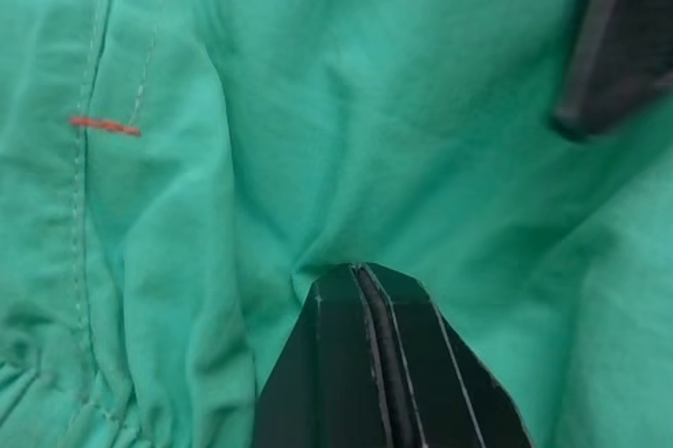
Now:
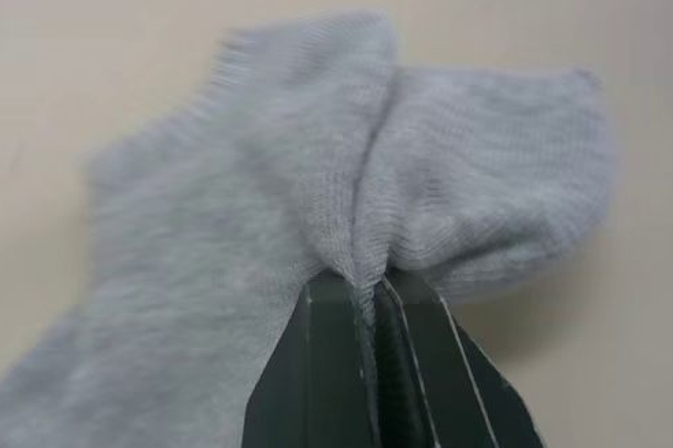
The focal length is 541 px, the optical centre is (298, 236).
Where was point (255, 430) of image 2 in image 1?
on the gripper
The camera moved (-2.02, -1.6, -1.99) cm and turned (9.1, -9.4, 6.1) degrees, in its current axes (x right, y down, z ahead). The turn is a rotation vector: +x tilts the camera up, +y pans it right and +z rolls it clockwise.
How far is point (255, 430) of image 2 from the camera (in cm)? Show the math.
Same point in image 1: it moves with the camera, so can't triangulate
Estimated depth ≈ 6.2 cm
